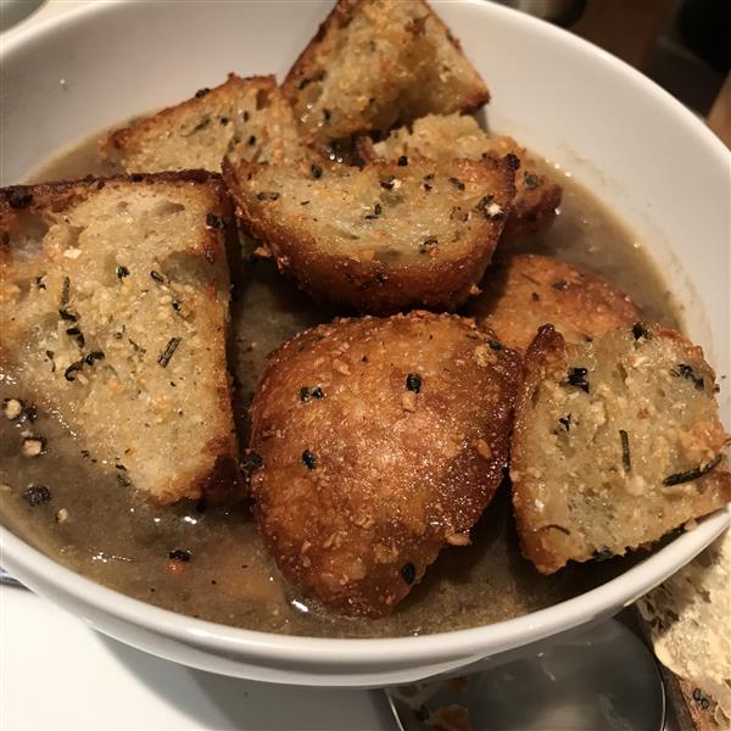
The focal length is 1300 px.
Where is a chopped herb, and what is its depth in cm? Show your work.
Position in the image: (691, 473)
Endpoints: (663, 484), (720, 461)
Span in the image = sqrt((720 - 663)^2 + (484 - 461)^2) = 61 px
True span ≈ 1.2 cm
Depth = focal length * true span / span in the image = 1300 * 1.2 / 61 = 25.6 cm
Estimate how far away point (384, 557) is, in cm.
25.3
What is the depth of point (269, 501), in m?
0.263
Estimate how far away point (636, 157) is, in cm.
34.5
